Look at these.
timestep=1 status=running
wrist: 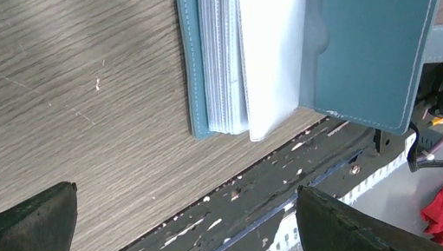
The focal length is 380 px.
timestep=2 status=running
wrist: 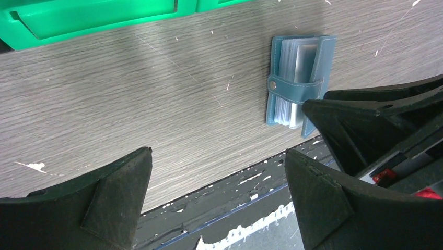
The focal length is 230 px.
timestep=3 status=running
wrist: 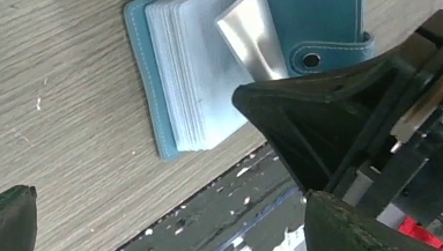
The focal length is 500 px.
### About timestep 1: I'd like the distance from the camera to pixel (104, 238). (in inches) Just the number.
9.3

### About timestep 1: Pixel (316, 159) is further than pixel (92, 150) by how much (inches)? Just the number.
5.1

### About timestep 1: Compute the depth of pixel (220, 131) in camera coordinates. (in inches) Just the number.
9.3

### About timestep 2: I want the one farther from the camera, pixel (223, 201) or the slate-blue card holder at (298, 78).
pixel (223, 201)

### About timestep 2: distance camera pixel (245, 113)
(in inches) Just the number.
10.4

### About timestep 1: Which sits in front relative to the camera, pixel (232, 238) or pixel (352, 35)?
pixel (352, 35)

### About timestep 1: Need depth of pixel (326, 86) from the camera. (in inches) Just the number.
9.6

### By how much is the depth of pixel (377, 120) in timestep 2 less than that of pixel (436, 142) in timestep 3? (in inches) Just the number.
1.1

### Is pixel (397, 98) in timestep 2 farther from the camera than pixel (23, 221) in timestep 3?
Yes.

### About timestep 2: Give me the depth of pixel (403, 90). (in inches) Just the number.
6.5

